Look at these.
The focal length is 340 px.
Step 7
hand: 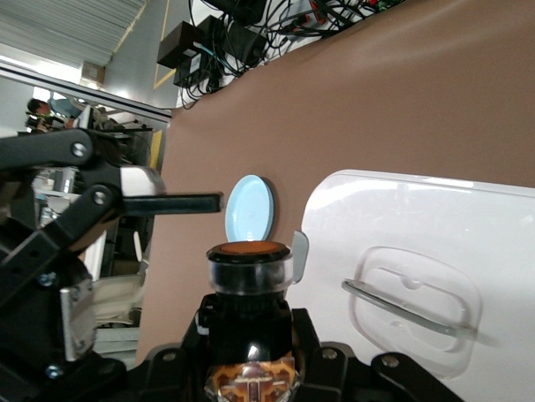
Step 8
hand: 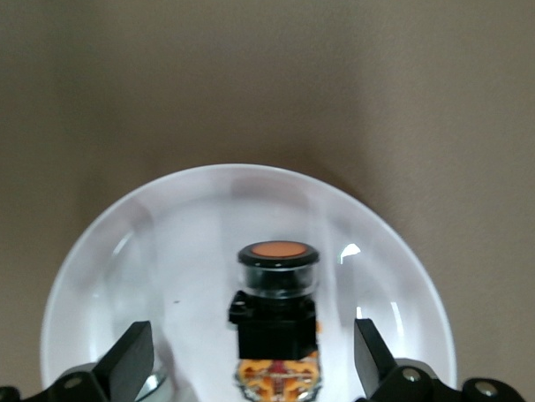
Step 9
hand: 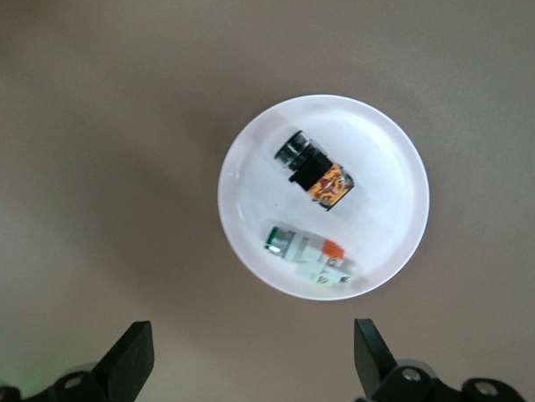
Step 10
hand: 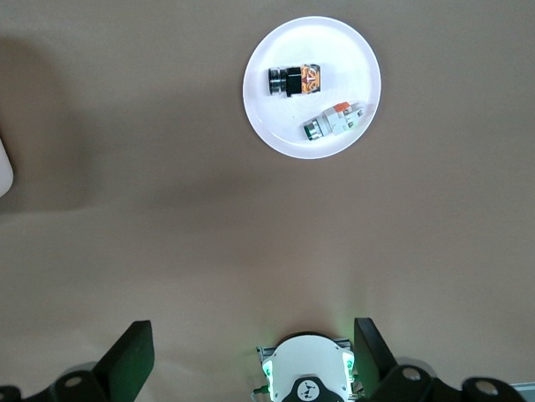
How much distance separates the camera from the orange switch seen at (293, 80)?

43.7 cm.

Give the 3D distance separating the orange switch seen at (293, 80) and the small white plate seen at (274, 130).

7.9 cm.

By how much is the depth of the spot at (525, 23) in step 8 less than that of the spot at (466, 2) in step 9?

11.5 cm.

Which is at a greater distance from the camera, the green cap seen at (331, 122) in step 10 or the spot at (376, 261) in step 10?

The spot at (376, 261) in step 10.

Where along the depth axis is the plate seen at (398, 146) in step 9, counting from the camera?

28.4 cm.

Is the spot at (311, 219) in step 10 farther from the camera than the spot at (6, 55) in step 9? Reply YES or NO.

YES.

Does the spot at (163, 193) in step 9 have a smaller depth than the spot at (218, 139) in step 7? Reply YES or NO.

YES.

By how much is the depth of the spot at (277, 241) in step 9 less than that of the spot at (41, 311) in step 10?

35.8 cm.

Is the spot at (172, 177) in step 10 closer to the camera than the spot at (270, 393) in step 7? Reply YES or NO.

NO.

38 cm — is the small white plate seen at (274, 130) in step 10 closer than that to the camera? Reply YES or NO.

NO.

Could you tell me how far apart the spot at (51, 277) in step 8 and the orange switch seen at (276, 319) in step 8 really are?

12.5 cm.

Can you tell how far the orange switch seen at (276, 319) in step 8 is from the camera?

13.5 cm.

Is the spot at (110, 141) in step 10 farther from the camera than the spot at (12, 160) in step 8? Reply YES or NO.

YES.

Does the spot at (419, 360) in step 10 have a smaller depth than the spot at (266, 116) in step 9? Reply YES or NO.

NO.

